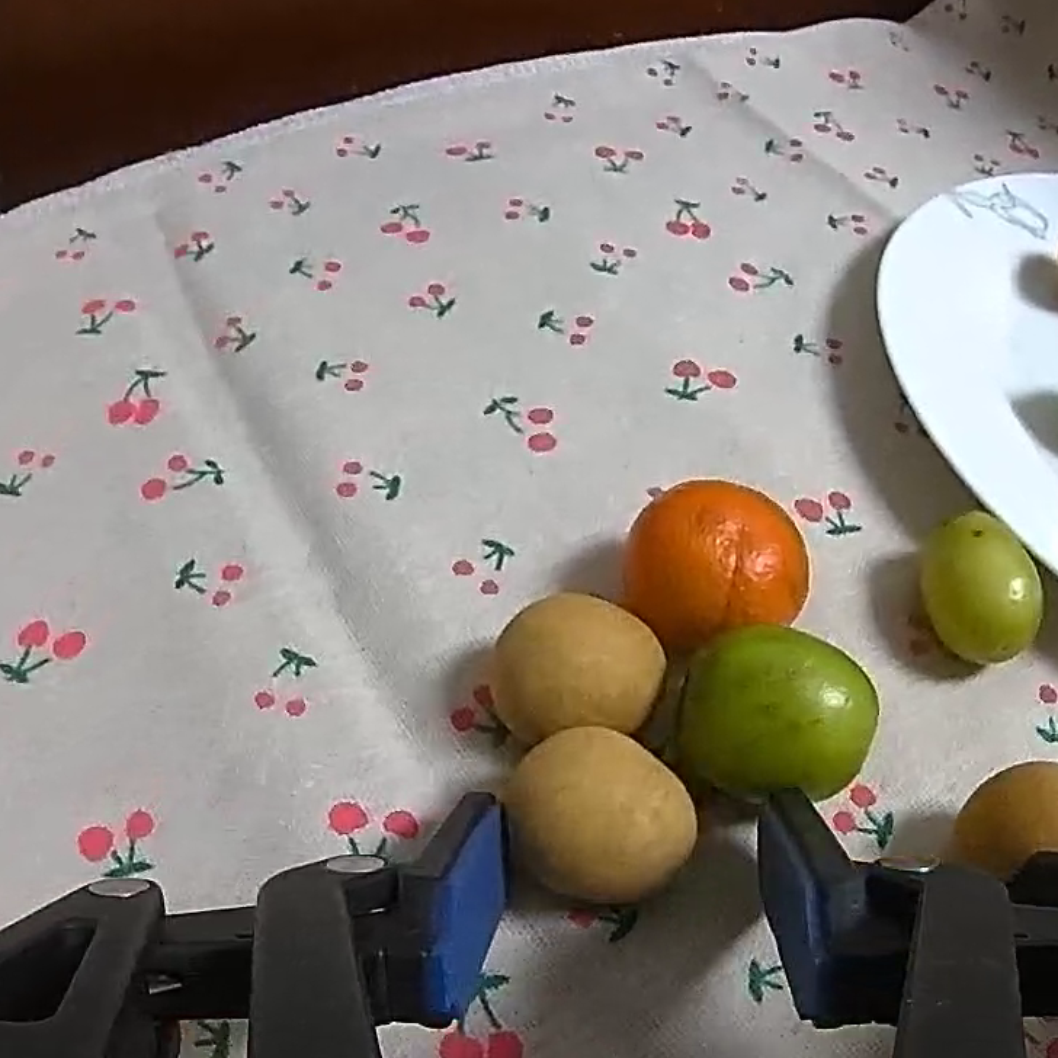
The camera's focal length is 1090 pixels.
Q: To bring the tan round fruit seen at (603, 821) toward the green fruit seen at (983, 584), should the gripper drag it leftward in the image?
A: No
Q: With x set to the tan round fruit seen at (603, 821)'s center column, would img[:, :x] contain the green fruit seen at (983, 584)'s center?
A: No
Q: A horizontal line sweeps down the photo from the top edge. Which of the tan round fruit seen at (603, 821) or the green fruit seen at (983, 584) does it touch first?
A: The green fruit
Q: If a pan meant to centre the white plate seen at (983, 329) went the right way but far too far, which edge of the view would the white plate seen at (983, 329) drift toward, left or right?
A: Left
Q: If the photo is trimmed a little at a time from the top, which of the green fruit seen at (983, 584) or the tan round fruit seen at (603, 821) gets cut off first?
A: The green fruit
